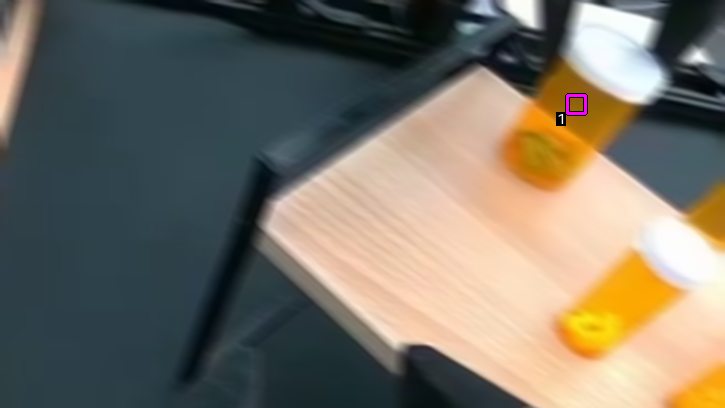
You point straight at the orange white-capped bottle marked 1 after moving 0.126 m to the right and 0.007 m up.
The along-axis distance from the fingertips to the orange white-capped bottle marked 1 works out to 0.215 m.
